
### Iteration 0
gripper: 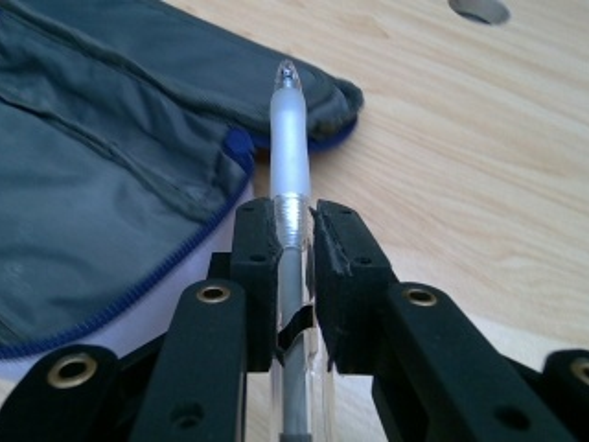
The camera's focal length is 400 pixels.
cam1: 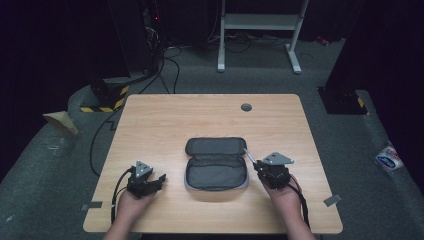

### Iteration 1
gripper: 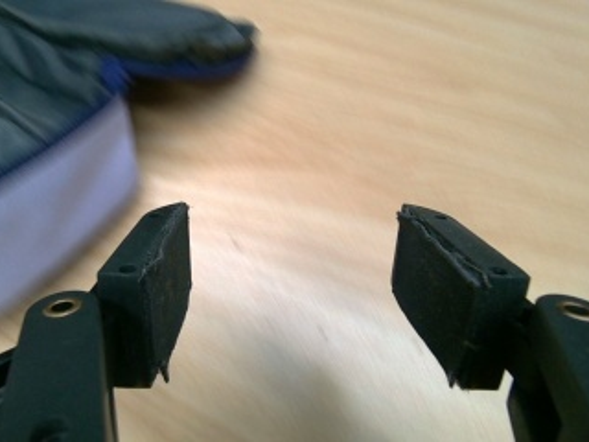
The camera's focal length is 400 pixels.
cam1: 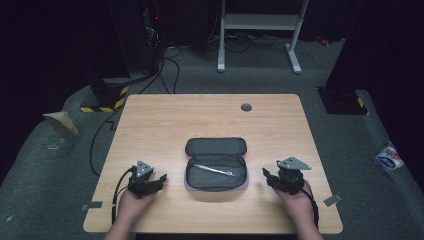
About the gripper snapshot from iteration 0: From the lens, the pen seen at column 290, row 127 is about 0.121m away.
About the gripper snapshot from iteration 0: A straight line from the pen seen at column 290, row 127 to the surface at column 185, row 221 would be 0.079m long.
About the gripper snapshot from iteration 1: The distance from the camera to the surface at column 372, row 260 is 0.161m.
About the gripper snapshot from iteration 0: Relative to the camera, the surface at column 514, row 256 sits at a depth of 0.202m.
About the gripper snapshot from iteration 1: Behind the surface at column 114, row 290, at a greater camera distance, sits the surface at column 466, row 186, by 0.122m.
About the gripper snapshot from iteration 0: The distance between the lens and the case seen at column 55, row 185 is 0.175m.
